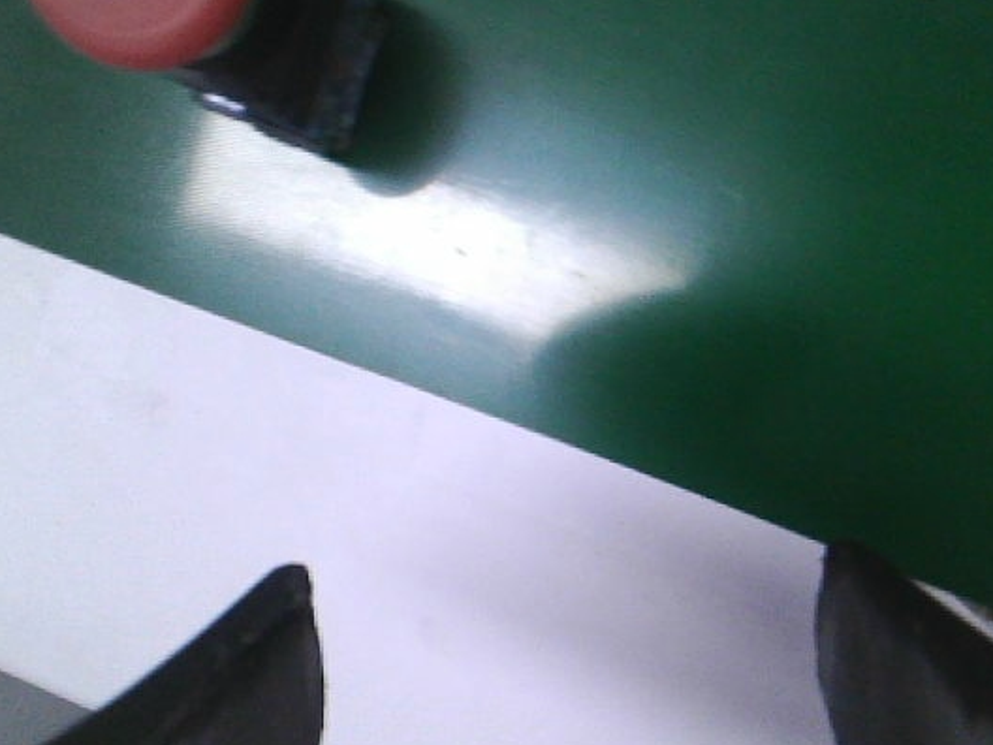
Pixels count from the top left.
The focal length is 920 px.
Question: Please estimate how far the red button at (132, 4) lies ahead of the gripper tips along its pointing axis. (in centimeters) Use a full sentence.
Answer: Moving straight along its axis, the tool tip reaches the level of the red button at (132, 4) after 1.7 cm.

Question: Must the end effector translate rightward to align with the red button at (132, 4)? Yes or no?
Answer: no

